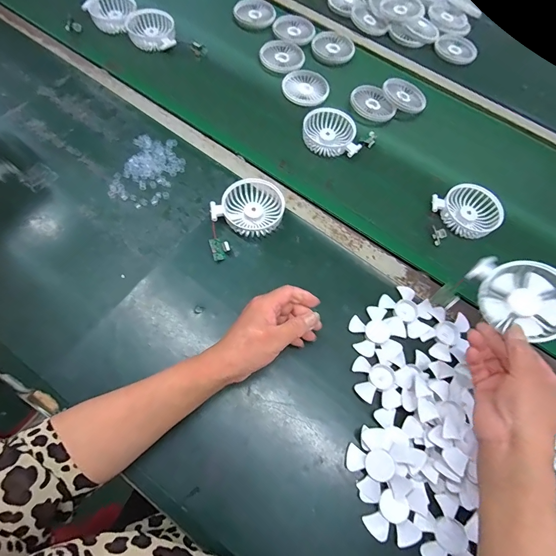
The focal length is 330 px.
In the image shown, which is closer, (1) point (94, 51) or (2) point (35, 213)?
(2) point (35, 213)

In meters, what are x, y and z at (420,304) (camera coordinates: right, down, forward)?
(0.199, 0.036, 0.466)

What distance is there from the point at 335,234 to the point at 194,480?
37.3cm

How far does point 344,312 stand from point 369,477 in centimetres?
19.9

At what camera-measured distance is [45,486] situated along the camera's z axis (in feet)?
0.975

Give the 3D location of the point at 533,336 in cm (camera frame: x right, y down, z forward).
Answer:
(27.9, 6.4, 36.5)

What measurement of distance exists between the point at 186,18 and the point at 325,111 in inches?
14.24

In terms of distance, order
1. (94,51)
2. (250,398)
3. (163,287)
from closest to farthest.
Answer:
(250,398)
(163,287)
(94,51)

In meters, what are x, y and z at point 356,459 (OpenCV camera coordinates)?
(0.091, 0.211, 0.388)

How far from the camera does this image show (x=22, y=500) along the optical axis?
0.280 metres

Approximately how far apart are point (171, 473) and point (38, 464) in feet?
0.424

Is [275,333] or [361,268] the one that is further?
[361,268]

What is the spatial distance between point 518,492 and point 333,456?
18.1 cm

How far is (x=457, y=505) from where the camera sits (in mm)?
372

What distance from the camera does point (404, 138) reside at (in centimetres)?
62.3

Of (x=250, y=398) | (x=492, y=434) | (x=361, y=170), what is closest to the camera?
(x=492, y=434)

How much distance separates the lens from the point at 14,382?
398mm

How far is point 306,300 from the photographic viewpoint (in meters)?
0.408

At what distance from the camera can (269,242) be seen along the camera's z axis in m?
0.500

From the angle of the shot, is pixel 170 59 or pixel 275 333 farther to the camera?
pixel 170 59

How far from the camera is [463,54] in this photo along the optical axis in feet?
2.315

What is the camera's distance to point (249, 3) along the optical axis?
710 mm

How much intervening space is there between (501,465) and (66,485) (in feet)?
1.309
